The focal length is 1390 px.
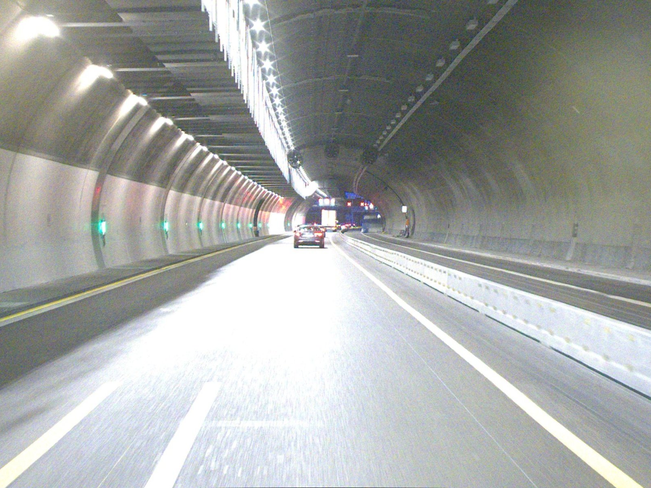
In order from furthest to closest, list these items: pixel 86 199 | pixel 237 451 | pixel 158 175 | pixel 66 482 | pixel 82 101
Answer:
1. pixel 158 175
2. pixel 86 199
3. pixel 82 101
4. pixel 237 451
5. pixel 66 482

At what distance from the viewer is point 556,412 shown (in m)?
11.1

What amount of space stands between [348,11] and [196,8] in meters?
20.1

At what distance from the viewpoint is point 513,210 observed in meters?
74.5

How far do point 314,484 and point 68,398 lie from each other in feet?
14.6

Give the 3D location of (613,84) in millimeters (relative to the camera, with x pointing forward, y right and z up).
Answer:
(40163, 8298, 4561)

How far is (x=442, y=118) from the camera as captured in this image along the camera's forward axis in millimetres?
74792

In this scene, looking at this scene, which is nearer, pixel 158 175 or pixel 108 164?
pixel 108 164

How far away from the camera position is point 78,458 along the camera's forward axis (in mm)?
8826

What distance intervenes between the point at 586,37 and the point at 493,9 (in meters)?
3.48

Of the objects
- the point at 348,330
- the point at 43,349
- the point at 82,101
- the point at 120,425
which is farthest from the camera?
the point at 82,101

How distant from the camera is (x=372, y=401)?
1173 cm

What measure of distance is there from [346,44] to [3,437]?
43.6 metres

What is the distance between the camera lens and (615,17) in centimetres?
3423

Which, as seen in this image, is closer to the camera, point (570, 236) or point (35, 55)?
point (35, 55)

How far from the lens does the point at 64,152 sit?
112ft

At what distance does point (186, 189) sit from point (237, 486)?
192 ft

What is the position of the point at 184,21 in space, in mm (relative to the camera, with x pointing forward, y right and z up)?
(25814, -2606, 4092)

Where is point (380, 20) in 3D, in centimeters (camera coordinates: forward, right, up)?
(4609, 181, 734)

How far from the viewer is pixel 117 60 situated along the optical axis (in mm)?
31772

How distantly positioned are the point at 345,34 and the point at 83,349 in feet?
113

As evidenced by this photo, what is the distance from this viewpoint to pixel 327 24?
149 ft

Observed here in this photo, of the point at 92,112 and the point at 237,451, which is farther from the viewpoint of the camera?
the point at 92,112
